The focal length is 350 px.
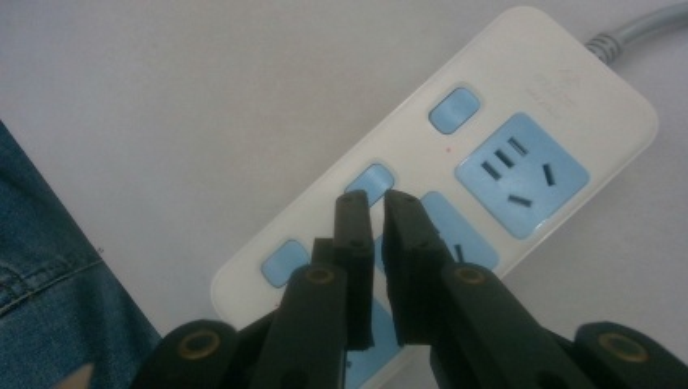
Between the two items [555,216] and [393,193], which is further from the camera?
[555,216]

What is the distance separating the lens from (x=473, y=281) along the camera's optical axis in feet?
0.22

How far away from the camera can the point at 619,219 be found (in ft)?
0.47

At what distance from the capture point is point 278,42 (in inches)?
6.76

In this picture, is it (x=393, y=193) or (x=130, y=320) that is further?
(x=130, y=320)

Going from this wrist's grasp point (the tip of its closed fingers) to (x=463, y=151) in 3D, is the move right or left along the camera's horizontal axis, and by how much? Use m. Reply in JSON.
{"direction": "right", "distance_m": 0.034}

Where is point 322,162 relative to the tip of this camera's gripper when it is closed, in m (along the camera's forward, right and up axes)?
(0.050, -0.019, 0.021)

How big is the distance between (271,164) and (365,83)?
5.8cm

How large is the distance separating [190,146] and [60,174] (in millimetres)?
70

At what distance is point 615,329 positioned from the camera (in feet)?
0.18

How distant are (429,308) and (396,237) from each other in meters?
0.02

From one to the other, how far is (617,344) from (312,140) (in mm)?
133

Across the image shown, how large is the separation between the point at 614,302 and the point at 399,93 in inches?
4.90

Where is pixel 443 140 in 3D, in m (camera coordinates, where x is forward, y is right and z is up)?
(0.128, 0.036, 0.020)

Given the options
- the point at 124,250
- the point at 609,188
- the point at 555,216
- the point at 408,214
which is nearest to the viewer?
the point at 408,214

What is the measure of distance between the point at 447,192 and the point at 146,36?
6.66 inches

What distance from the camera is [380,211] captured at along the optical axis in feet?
0.42

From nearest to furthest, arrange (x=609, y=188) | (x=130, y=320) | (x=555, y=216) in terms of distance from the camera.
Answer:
1. (x=555, y=216)
2. (x=609, y=188)
3. (x=130, y=320)

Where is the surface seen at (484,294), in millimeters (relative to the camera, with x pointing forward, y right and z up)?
(63, 25, -18)

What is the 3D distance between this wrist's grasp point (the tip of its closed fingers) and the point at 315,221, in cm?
2.6

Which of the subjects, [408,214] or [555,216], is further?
[555,216]

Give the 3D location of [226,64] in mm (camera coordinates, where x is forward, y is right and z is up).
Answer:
(174, -58, 64)

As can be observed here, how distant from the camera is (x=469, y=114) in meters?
0.13

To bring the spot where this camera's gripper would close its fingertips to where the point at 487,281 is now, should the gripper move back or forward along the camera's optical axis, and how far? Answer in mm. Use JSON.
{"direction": "back", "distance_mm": 45}

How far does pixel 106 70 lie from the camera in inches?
7.12

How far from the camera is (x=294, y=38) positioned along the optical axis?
0.17m

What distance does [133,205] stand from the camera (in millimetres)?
171
